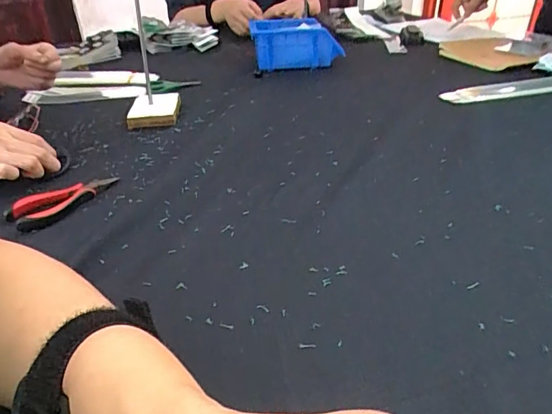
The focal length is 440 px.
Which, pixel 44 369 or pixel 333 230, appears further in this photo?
pixel 333 230

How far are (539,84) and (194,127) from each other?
0.599m

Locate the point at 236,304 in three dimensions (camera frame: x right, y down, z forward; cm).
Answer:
(-3.1, 7.7, 34.8)

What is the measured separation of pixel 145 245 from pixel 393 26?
1.056 meters

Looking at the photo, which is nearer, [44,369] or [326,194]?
[44,369]

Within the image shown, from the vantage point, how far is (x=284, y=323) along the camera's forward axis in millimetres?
337

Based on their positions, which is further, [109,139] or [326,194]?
[109,139]

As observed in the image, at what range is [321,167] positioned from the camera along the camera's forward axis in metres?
0.536

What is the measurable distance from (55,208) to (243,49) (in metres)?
0.654

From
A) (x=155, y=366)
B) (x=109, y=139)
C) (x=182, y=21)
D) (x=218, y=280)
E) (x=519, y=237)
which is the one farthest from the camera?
(x=182, y=21)

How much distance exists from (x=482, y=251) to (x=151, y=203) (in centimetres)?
32.9

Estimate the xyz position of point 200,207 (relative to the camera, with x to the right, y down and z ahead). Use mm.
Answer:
(-80, 0, 469)

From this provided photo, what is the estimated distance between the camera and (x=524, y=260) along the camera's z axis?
0.384 metres

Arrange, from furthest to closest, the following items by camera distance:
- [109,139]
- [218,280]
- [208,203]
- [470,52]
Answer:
[470,52] > [109,139] > [208,203] > [218,280]

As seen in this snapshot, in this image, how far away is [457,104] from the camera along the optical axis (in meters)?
0.714

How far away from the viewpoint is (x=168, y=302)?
0.354 meters

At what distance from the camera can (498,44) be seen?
96.8 centimetres

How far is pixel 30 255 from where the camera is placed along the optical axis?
272 mm

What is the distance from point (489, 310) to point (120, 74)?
737mm

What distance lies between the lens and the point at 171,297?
1.179 feet

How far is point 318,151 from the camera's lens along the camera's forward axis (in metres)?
0.575

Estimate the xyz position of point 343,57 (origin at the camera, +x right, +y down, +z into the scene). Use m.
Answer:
(0.136, -0.303, 0.893)

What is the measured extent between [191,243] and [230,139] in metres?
0.224
